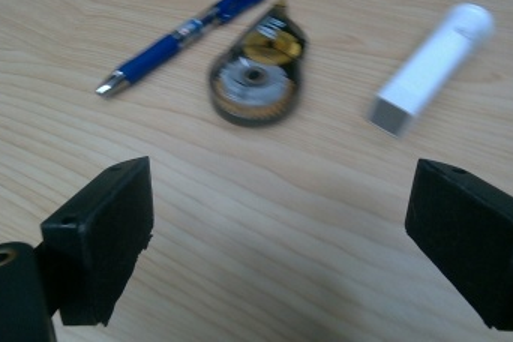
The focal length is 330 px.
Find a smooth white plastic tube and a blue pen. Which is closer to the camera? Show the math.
Smooth white plastic tube: pixel (467, 26), depth ~ 17.1 cm
Blue pen: pixel (186, 38), depth ~ 19.5 cm
Compare the depths: 17.1 < 19.5
Answer: smooth white plastic tube
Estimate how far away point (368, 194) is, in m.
0.15
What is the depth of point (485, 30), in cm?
17.5
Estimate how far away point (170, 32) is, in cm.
21.0
